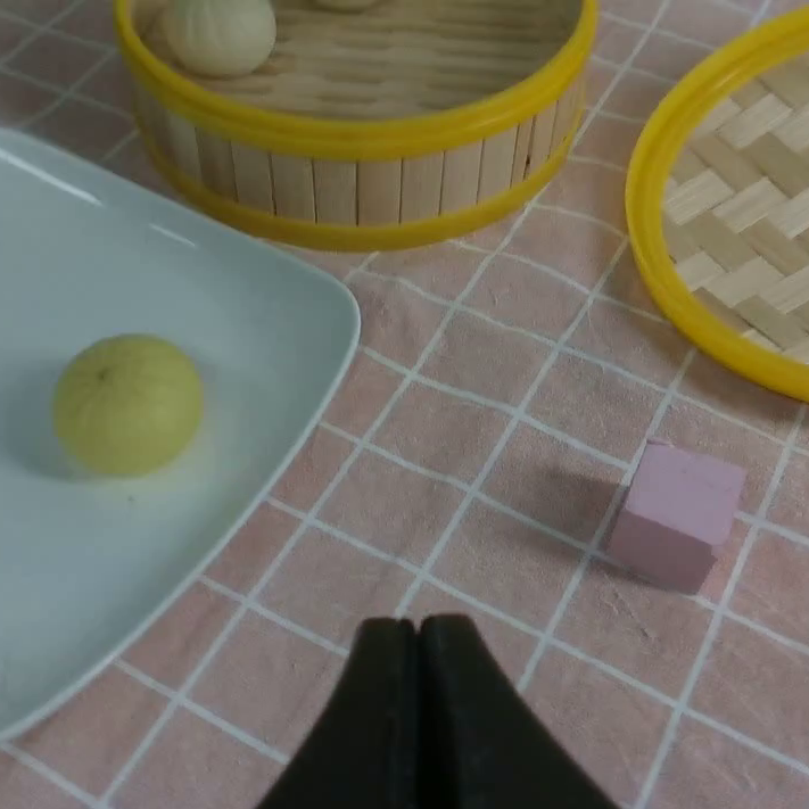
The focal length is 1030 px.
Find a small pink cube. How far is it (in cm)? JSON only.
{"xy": [675, 519], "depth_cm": 34.1}
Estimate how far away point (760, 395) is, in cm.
41.5
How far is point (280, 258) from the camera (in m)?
0.431
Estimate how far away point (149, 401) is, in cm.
36.3
